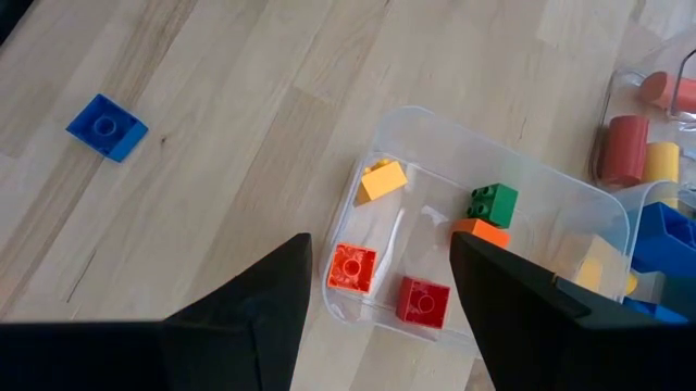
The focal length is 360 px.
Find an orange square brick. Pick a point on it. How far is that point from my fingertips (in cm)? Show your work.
Where the fingertips would meet: at (380, 256), depth ≈ 10.9 cm
Orange square brick: at (351, 272), depth ≈ 25.8 cm
Forward = object depth - fingertip depth = 25.8 - 10.9 = 14.9 cm
Right of the fingertips ≈ -0.6 cm
Down from the fingertips ≈ 3.7 cm
Distance = √(forward² + right² + down²) = √(14.9² + (-0.6)² + 3.7²) = 15.4 cm
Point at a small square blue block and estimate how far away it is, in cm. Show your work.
Location: (104, 125)
Edge pixels: (94, 148), (121, 108)
Size in the image = √((121 - 94)² + (148 - 108)²) = 48 px
Real size ≈ 3.1 cm
Depth = focal length × real size / size in the image = 360 × 3.1 / 48 = 23.2 cm
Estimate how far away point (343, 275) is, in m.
0.256
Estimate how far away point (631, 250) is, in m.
0.243
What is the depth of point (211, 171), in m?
0.268
